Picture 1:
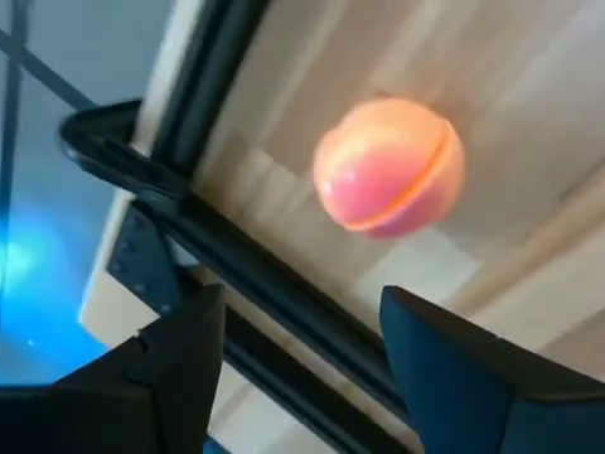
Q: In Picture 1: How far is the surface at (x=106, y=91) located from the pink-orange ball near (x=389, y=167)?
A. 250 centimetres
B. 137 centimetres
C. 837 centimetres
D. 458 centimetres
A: B
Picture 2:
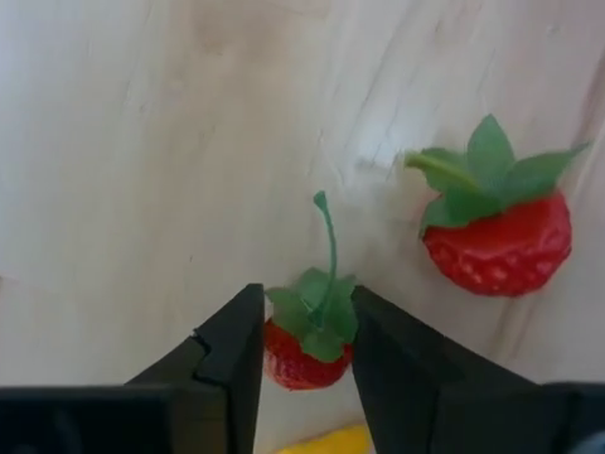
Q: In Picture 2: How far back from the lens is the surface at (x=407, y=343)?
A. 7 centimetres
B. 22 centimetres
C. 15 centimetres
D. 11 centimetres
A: A
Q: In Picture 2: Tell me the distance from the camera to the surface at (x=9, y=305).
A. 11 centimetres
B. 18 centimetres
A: A
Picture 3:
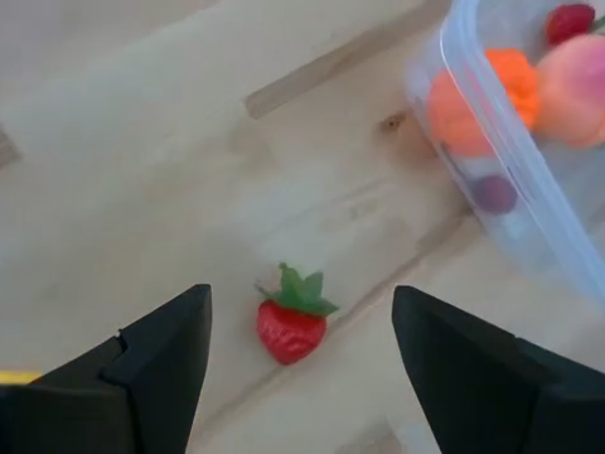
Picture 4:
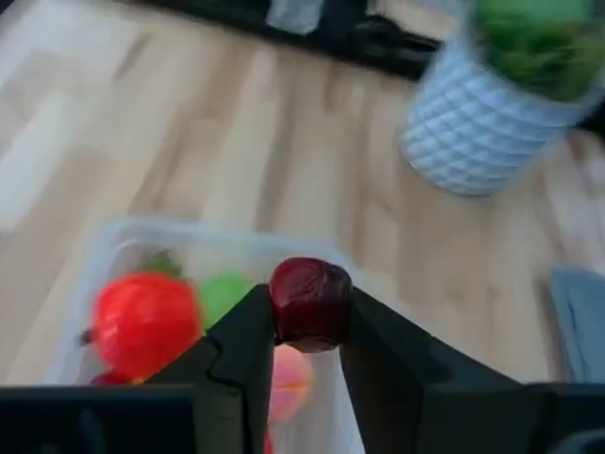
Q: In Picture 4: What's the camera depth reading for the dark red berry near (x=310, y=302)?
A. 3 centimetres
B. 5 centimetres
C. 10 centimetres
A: C
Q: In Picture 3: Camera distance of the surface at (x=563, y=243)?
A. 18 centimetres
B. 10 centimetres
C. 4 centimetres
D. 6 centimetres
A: A
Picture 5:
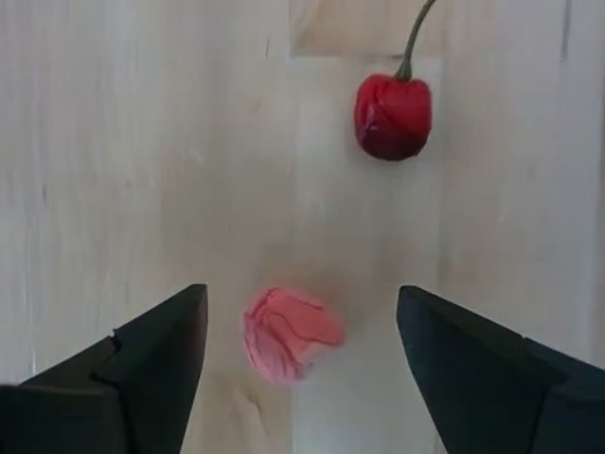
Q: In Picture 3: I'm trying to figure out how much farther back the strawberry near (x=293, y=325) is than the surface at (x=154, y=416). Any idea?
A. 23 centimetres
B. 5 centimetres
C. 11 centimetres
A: C
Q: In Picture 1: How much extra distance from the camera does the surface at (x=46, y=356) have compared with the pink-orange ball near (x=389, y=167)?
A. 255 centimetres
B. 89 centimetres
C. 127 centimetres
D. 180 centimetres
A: D
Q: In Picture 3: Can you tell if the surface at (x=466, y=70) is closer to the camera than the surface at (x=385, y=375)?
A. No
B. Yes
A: B
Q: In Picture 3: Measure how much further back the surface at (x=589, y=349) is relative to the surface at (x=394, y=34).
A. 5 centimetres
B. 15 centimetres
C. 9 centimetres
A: A
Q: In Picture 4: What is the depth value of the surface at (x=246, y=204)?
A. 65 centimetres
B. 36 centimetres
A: B
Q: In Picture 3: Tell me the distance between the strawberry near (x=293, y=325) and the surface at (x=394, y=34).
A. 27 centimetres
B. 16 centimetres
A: B
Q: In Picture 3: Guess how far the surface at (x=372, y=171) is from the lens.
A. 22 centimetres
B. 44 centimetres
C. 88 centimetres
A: A
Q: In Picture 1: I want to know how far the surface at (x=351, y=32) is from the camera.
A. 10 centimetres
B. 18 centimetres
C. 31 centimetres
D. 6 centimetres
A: B
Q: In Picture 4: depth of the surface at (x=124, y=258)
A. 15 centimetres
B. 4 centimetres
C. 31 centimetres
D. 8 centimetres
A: C
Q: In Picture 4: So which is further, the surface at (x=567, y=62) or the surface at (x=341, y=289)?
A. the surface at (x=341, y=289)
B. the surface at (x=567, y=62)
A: B
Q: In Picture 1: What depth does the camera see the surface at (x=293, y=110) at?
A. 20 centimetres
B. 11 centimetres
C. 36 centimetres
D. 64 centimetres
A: A
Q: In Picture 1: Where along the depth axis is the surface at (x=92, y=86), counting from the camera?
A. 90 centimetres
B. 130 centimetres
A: B
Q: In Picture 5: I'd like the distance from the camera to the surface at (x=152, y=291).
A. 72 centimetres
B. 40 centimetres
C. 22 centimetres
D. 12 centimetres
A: D
